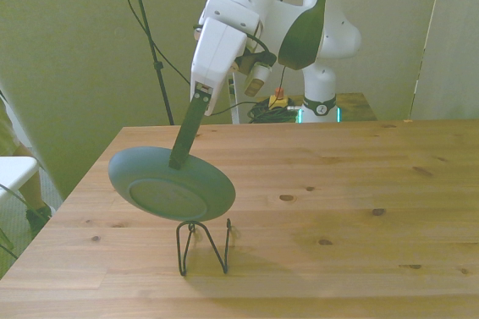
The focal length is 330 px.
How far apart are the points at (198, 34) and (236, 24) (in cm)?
8.5
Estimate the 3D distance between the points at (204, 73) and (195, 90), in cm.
6.8
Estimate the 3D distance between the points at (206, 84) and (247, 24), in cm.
8.9
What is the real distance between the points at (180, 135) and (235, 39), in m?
0.141
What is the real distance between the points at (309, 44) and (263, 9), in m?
0.093
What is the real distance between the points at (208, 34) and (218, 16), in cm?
3.8
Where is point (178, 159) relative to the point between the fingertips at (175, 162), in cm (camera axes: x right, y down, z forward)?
0.6, -0.4, -0.6
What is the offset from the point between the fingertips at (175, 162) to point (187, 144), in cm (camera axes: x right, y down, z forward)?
1.7, -2.3, -0.5
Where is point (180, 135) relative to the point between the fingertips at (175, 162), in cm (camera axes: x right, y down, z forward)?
0.9, -3.4, -0.7
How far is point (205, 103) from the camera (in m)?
0.425
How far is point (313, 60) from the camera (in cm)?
53.9
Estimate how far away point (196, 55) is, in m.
0.352
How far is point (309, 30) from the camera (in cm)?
50.6
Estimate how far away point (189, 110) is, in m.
0.424
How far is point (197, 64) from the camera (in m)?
0.354
